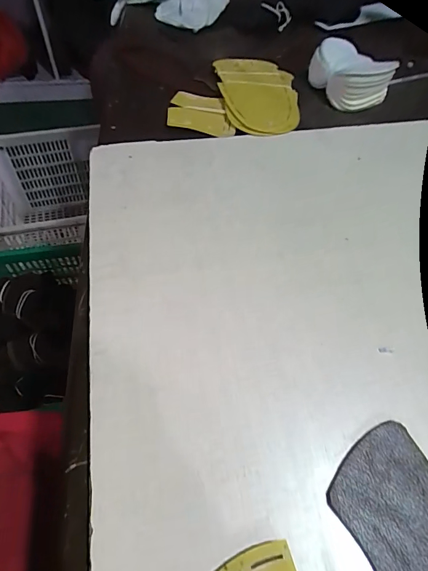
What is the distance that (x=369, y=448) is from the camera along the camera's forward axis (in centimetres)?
23.9

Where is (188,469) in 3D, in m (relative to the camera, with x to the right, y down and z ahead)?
(-0.016, 0.113, 0.226)

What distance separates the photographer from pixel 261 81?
52.1cm

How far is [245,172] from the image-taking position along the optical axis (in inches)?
15.74

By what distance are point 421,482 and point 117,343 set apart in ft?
0.73

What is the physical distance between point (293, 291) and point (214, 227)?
0.329 feet

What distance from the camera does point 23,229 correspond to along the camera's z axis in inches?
38.25

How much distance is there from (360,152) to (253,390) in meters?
0.33

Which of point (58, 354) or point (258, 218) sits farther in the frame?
point (58, 354)

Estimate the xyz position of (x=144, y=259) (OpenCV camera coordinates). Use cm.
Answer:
(-6.1, -2.2, 32.3)

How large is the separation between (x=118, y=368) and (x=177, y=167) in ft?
0.79

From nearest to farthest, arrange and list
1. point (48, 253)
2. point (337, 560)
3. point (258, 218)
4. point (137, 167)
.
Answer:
point (337, 560) < point (258, 218) < point (137, 167) < point (48, 253)

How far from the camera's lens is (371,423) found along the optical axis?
250mm

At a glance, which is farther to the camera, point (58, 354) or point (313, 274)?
point (58, 354)

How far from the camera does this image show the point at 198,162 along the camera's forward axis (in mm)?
412

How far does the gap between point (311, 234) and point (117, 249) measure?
7.15 inches

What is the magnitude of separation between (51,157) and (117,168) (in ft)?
3.42

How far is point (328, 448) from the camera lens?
9.43 inches

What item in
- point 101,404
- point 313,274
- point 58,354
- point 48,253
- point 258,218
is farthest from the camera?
point 48,253

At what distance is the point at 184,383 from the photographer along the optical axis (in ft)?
0.85

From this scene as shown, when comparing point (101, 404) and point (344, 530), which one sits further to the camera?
point (101, 404)

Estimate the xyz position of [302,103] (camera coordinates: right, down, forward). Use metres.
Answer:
(0.123, -0.252, 0.509)

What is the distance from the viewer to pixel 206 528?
0.685 feet
